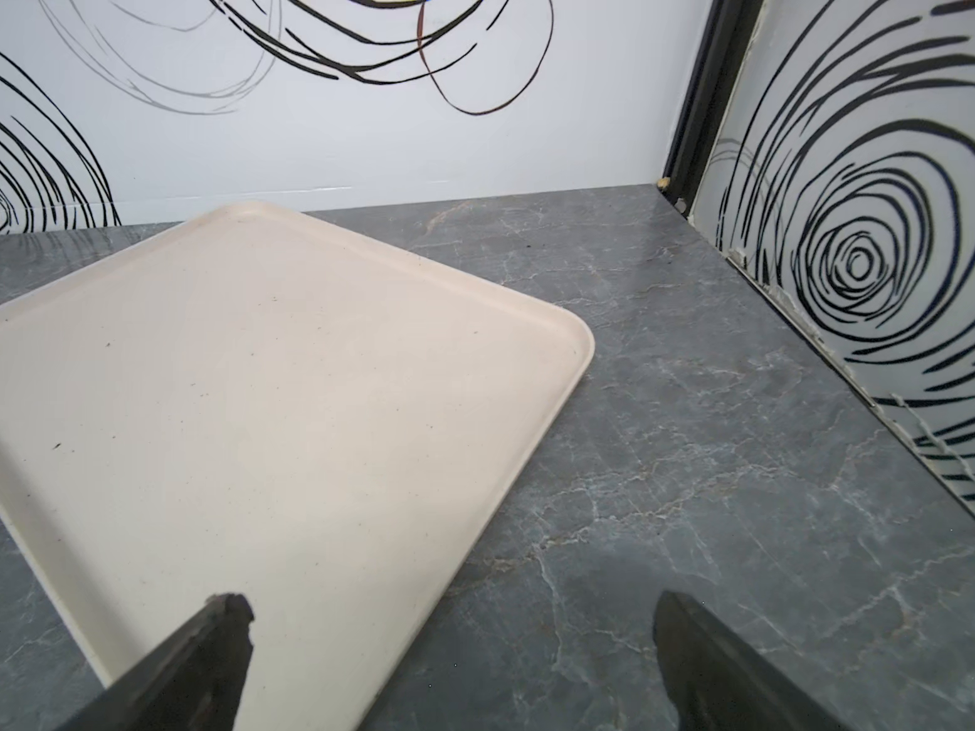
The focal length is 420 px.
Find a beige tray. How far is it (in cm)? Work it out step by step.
Position in the image: (259, 411)
Edge pixels: (75, 638), (337, 228)
Span in the image = √((337 − 75)² + (638 − 228)²) = 487 px
Actual span ≈ 30.5 cm
Depth = focal length × actual span ÷ span in the image = 420 × 30.5 ÷ 487 = 26.3 cm
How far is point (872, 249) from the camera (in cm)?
28.3
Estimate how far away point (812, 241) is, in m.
0.326
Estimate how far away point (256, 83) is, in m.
0.398
